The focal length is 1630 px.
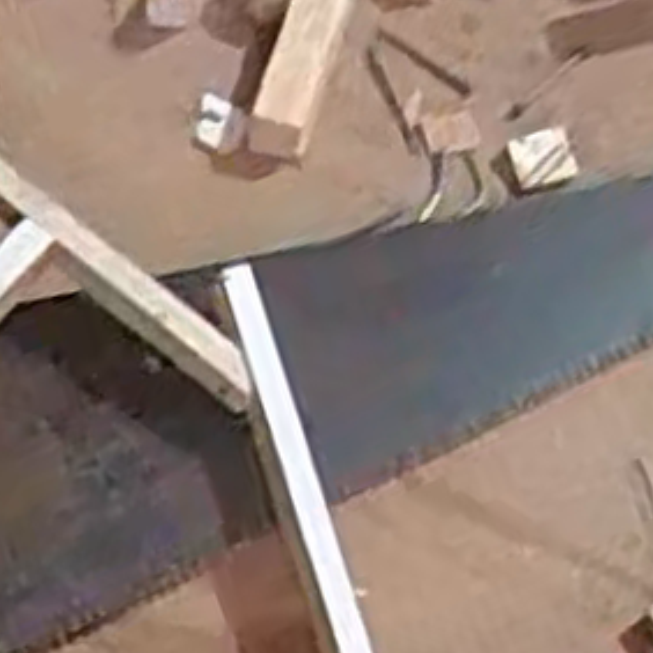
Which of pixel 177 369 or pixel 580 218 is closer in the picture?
pixel 177 369

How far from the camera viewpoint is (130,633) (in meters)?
0.457

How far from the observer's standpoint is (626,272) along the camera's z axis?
517mm

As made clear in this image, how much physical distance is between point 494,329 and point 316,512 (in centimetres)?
9.5

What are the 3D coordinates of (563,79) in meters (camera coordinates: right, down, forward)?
(0.078, -0.080, 0.545)

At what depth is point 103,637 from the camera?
458 mm

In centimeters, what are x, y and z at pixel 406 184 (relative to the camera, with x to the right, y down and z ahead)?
(2.5, -4.5, 52.9)

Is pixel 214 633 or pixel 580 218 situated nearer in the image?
pixel 214 633

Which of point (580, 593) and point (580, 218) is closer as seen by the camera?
point (580, 593)

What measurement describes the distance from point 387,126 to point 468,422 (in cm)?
10.5

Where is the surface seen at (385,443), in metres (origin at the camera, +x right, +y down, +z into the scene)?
(0.018, 0.035, 0.487)

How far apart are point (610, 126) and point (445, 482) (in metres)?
0.136

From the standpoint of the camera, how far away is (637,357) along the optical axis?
501mm

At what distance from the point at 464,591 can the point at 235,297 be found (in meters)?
0.108

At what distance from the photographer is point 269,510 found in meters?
0.455

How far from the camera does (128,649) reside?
456 mm

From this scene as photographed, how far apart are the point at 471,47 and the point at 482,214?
8.5cm

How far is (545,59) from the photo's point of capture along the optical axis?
1.871ft

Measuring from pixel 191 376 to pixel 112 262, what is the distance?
0.039 meters

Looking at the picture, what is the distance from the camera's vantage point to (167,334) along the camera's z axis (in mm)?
464

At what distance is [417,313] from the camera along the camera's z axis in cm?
50.6
